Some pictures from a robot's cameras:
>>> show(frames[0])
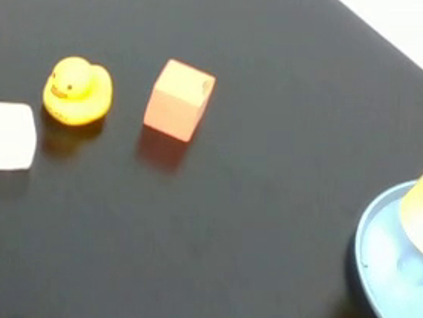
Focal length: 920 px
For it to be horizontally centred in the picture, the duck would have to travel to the right.
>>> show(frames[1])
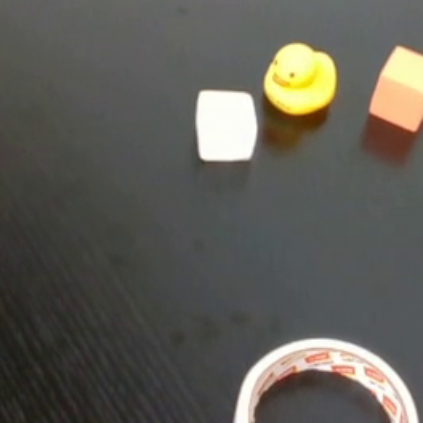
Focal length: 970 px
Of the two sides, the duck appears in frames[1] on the right.
